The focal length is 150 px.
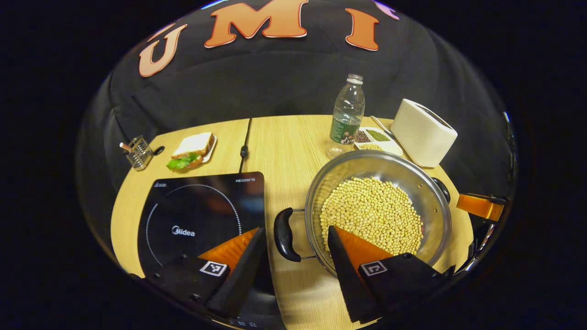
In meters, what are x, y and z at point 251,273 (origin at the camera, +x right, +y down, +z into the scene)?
(-0.030, 0.093, 0.079)

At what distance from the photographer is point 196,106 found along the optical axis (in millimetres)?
472

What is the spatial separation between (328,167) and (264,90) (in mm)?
434

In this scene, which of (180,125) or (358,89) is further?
(180,125)

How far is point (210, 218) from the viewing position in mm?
182

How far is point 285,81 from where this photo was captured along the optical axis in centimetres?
44.3

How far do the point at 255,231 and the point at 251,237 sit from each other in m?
0.01

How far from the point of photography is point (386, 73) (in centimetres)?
35.3

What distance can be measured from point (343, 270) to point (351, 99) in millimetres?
286

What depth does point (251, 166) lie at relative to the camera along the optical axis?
0.33 m

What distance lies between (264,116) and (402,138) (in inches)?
20.44

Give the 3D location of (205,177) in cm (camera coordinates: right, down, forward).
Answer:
(-16.1, 2.3, 24.1)

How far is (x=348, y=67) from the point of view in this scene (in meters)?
0.37

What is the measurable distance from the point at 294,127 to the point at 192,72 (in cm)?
47.9

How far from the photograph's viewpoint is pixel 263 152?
0.36 m

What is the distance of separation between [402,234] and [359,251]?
18.5cm

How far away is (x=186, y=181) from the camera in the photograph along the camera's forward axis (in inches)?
9.08

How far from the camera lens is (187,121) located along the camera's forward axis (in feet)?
1.70

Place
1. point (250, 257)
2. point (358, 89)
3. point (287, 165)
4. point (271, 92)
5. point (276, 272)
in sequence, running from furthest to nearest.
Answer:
point (271, 92) → point (287, 165) → point (358, 89) → point (276, 272) → point (250, 257)

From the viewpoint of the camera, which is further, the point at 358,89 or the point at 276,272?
the point at 358,89

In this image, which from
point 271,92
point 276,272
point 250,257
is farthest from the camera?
point 271,92

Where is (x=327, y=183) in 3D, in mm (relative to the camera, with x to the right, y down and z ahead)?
(58, 32, 232)
